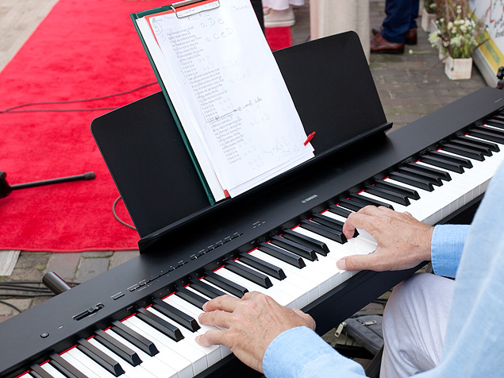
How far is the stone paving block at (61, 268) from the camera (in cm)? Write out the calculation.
Endpoints: (48, 259), (76, 268)
Real size ≈ 13.9 cm
Apparent size = sqrt((76 - 48)^2 + (268 - 259)^2) = 29 px
Focal length ≈ 640 px
Depth = focal length * real size / apparent size = 640 * 13.9 / 29 = 306.8 cm
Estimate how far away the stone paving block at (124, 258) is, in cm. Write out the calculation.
Endpoints: (109, 266), (138, 251)
Real size ≈ 16.3 cm
Apparent size = sqrt((138 - 109)^2 + (266 - 251)^2) = 33 px
Depth = focal length * real size / apparent size = 640 * 16.3 / 33 = 316.1 cm
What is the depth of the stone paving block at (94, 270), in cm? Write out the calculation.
Endpoints: (75, 276), (109, 259)
Real size ≈ 17.9 cm
Apparent size = sqrt((109 - 75)^2 + (276 - 259)^2) = 38 px
Depth = focal length * real size / apparent size = 640 * 17.9 / 38 = 301.5 cm
